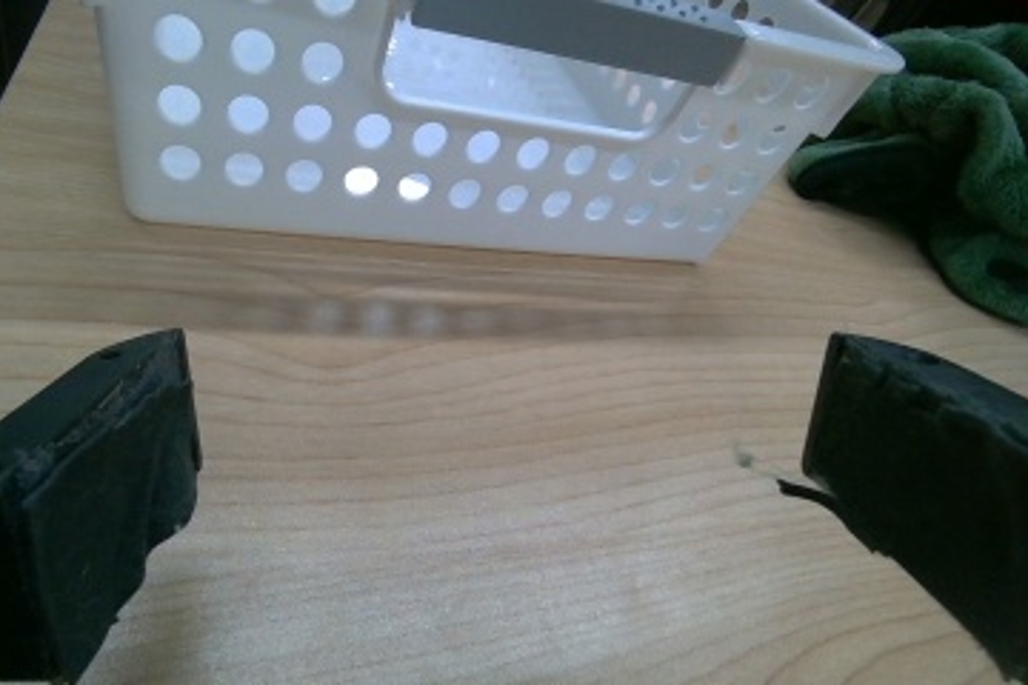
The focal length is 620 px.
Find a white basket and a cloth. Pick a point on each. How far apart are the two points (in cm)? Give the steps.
White basket: at (475, 172), depth: about 17.1 cm
Cloth: at (960, 158), depth: about 27.8 cm
Offset in the image plane: about 22.9 cm
Depth offset = 27.8 - 17.1 = 10.7 cm
Straight-line distance = sqrt(offset in the image plane^2 + depth offset^2) = sqrt(22.9^2 + 10.7^2) = 25.3 cm
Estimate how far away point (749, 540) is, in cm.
14.8
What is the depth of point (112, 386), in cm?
6.8
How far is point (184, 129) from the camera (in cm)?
14.6
